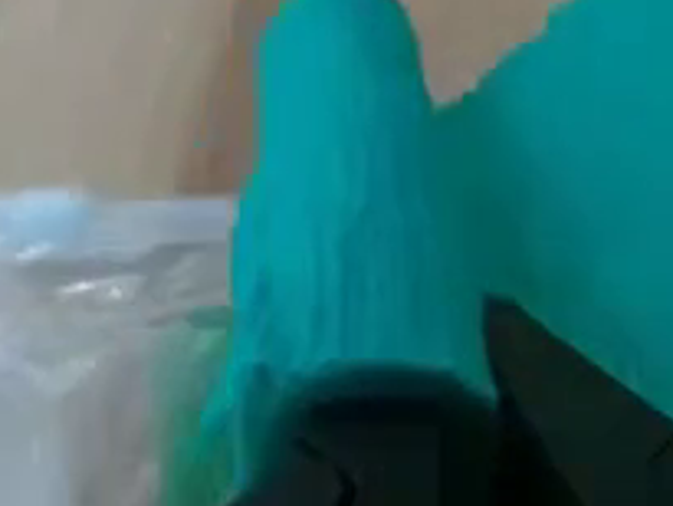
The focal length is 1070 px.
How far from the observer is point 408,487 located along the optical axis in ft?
0.22

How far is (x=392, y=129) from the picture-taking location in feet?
0.37

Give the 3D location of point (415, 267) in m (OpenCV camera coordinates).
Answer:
(0.007, 0.001, 0.095)

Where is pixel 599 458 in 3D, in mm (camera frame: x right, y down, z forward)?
(18, 14, 72)

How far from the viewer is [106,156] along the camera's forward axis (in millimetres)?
224

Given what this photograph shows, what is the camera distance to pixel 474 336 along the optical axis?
9.2 centimetres

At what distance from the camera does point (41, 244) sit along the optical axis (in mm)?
221

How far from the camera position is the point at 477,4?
216 millimetres

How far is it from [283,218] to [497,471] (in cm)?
3.4

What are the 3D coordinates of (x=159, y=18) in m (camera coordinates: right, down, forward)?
(-0.039, -0.052, 0.233)

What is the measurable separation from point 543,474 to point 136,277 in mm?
150

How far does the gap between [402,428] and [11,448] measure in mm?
149

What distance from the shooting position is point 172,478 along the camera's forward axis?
0.649ft

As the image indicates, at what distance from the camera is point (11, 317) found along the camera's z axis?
0.712 ft

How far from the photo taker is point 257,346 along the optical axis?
0.09m
